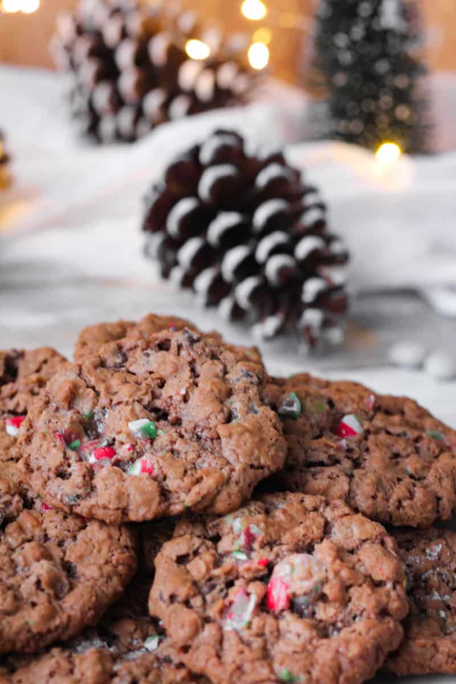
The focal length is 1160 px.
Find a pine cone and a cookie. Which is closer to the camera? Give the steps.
Pine cone: at (249, 239), depth ≈ 44.6 cm
Cookie: at (153, 431), depth ≈ 31.3 cm
Compare the depths: 31.3 < 44.6
Answer: cookie
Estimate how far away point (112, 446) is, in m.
0.312
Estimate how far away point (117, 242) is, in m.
0.505
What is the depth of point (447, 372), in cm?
42.2
